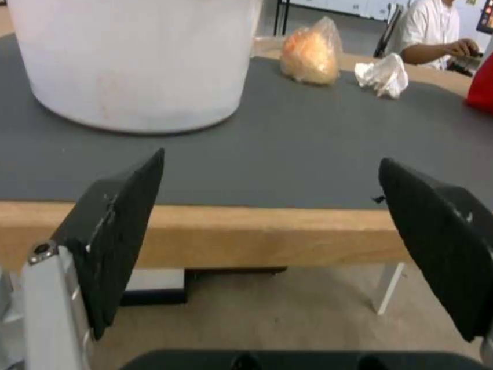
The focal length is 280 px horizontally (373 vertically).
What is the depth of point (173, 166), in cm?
19.4
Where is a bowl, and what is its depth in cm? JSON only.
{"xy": [130, 39], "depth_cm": 17.9}
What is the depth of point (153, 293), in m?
1.03
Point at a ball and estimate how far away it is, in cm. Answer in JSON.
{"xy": [310, 57], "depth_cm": 41.8}
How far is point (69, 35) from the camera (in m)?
0.18
